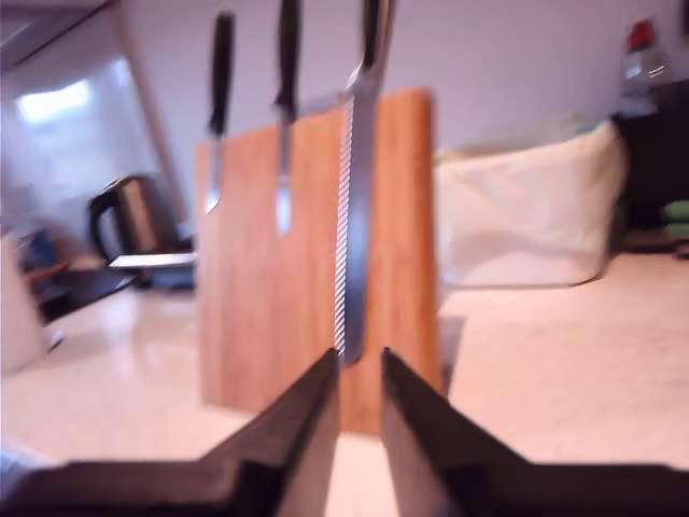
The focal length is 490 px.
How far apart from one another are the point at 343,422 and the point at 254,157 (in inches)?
10.12

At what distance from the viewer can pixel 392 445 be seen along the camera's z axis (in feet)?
0.35

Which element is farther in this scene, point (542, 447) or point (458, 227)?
point (458, 227)

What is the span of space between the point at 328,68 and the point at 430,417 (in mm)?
1067

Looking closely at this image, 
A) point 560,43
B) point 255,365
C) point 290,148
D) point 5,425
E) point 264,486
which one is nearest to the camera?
point 264,486

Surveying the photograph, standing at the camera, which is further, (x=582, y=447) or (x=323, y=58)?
(x=323, y=58)

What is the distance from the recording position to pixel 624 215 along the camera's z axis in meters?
0.68

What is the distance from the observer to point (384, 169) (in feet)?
1.29

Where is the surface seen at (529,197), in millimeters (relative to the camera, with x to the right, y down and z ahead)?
(205, -70, 566)

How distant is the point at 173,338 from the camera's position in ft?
2.38

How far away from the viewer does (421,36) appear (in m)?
0.91

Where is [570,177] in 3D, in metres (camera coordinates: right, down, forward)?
(0.240, -0.089, 0.540)

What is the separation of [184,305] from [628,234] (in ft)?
2.34

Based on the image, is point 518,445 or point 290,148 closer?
point 518,445

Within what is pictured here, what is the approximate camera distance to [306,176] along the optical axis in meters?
0.43

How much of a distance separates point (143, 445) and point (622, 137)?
679 millimetres

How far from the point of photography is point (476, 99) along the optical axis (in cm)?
89.0

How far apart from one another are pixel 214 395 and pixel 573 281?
1.419 feet

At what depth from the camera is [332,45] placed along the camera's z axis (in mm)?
1049

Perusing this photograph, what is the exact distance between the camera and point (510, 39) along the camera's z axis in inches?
32.99

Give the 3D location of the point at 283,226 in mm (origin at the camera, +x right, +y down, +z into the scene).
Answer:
(-63, -30, 458)

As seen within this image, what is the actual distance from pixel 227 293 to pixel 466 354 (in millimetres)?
252

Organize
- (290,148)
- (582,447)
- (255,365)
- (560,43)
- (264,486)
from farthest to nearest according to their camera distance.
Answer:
(560,43) > (255,365) > (290,148) > (582,447) > (264,486)
